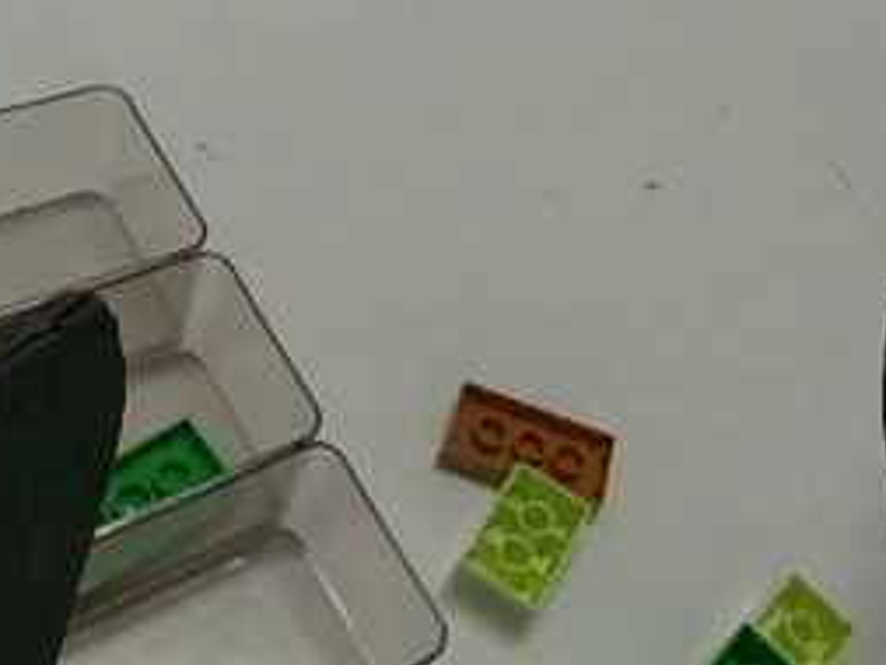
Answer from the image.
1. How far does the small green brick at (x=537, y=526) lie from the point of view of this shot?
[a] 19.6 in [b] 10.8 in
a
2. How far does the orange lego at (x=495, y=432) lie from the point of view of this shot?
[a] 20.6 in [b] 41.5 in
a
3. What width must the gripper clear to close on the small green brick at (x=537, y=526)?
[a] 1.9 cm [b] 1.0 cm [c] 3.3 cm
c
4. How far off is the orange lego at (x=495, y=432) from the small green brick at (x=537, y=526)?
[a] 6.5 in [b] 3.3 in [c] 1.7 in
c
